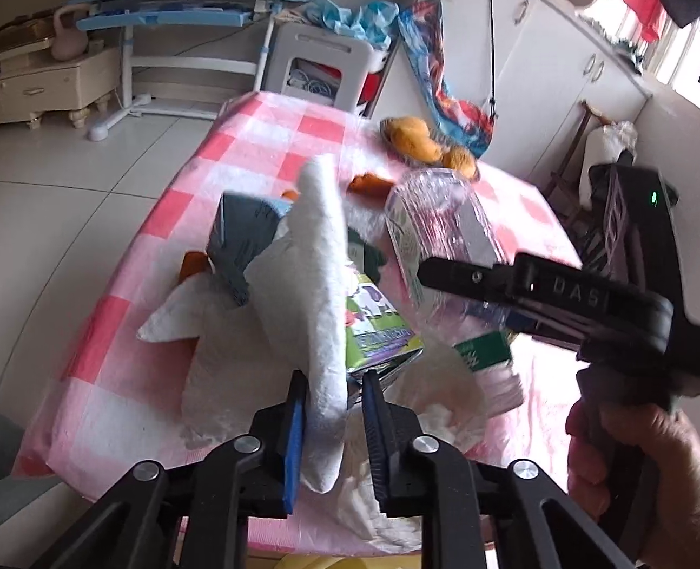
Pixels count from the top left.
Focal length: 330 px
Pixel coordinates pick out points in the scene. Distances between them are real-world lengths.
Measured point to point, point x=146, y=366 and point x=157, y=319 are 2.5 centimeters apart.
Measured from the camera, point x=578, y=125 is 112.0 centimeters away.
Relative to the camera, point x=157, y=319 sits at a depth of 14.8 centimeters.
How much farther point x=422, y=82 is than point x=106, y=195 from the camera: 26.2 centimeters.
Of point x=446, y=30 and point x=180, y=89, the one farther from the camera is point x=180, y=89.
